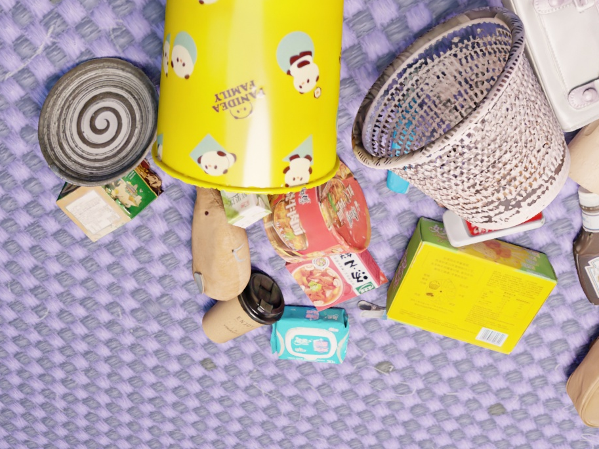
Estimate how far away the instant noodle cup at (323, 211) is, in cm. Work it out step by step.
Edges: (271, 245), (365, 199)
True span across the line of sight ≈ 14.7 cm
Apparent span = √((365 - 271)² + (245 - 199)²) = 105 px
Focal length ≈ 600 px
Distance from the camera = focal length × true span / apparent span = 600 × 14.7 / 105 = 84.0 cm
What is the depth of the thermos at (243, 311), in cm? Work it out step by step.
Edges: (211, 340), (276, 282)
True span across the line of sight ≈ 14.1 cm
Apparent span = √((276 - 211)² + (340 - 282)²) = 87 px
Distance from the camera = focal length × true span / apparent span = 600 × 14.1 / 87 = 97.2 cm
